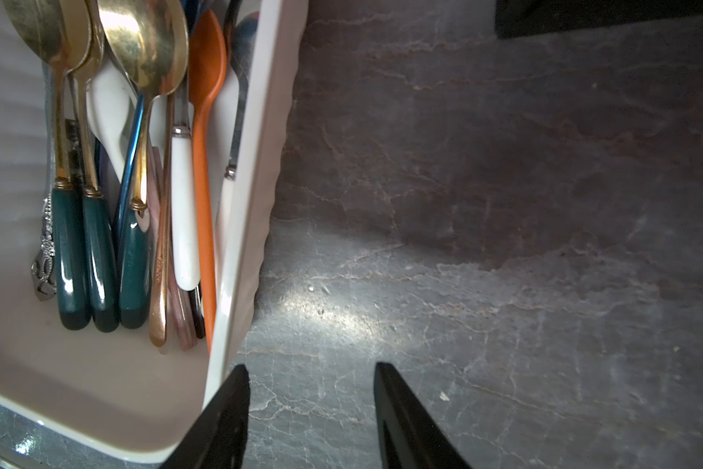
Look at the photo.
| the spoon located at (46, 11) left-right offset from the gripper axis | Left 12.2 centimetres. |
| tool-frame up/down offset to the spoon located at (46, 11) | Up 11.4 centimetres. |
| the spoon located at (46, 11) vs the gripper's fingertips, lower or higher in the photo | Higher. |
